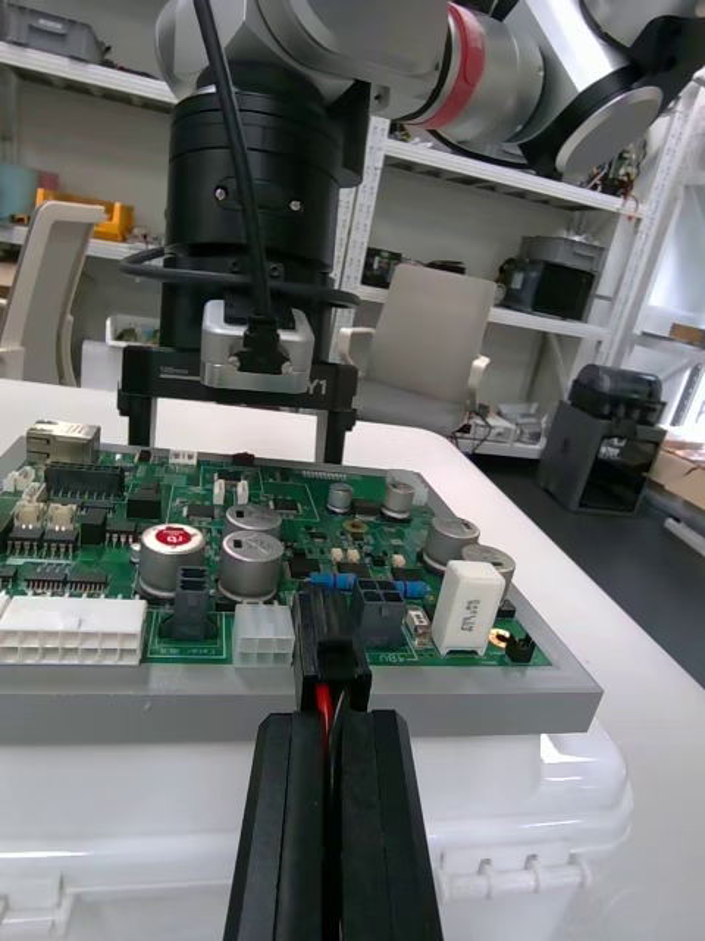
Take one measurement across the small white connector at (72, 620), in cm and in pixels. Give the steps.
Actual size ≈ 1.6 cm
Edge pixels: (72, 663), (73, 598)
Size in pixels = √((73 - 72)² + (663 - 598)²) = 65 px
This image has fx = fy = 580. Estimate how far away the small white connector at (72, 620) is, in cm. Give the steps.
Depth = focal length · actual size / size in pixels = 580 · 1.6 / 65 = 14.3 cm
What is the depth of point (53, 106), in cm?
246.8
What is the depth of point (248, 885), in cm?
7.6
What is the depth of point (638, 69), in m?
0.360
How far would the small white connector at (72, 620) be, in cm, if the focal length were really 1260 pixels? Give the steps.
Depth = focal length · actual size / size in pixels = 1260 · 1.6 / 65 = 31.0 cm
